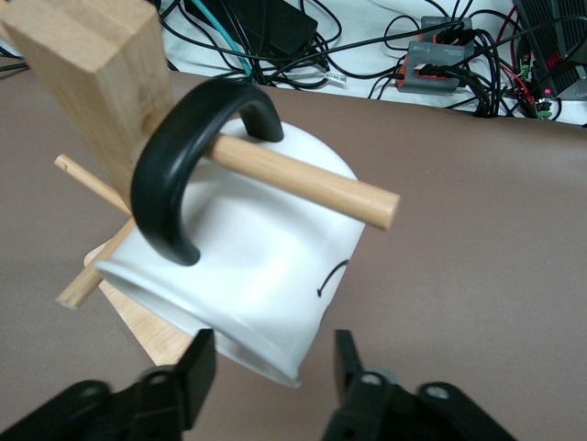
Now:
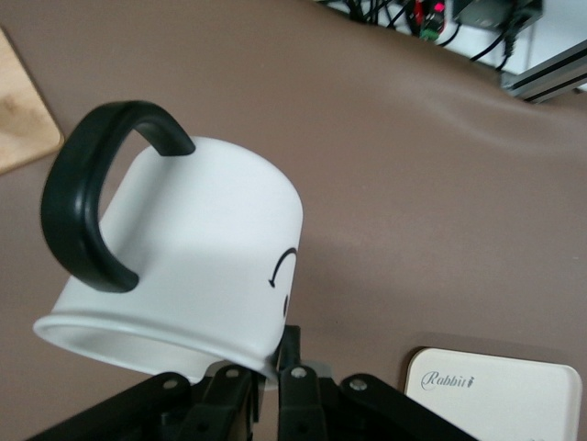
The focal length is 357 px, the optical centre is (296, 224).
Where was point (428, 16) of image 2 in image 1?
[540, 100]
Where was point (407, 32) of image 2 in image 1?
[523, 116]
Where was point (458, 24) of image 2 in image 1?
[558, 100]
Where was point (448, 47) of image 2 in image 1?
[558, 120]
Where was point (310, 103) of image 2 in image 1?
[475, 195]
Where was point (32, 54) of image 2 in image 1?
hidden
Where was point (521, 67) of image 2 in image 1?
out of view
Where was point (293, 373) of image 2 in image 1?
on the gripper
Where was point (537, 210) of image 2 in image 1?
out of view
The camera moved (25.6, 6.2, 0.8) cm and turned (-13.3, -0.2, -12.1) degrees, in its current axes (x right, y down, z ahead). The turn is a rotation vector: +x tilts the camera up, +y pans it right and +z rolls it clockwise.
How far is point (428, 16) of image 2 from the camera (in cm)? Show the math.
Match in image 1: (540, 100)
Lens distortion: small
With the camera's turn undone = (540, 100) rotated by (13.3, 0.2, 12.1) degrees = (598, 60)
Parallax in x = 598 - 428 = 170 px
Pixels from centre = 598 - 296 = 302 px
Depth = (focal length * move right - pixels from centre * move ahead) / parallax = (357 * 25.6 - 302 * 0.8) / 170 = (9139.2 - 241.6) / 170 = 8897.6 / 170 = 52.3 cm
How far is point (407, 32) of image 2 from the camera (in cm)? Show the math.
Match in image 1: (523, 116)
Lens distortion: small
With the camera's turn undone = (523, 116) rotated by (13.3, 0.2, 12.1) degrees = (573, 75)
Parallax in x = 573 - 407 = 166 px
Pixels from centre = 573 - 296 = 277 px
Depth = (focal length * move right - pixels from centre * move ahead) / parallax = (357 * 25.6 - 277 * 0.8) / 166 = (9139.2 - 221.6) / 166 = 8917.6 / 166 = 53.7 cm
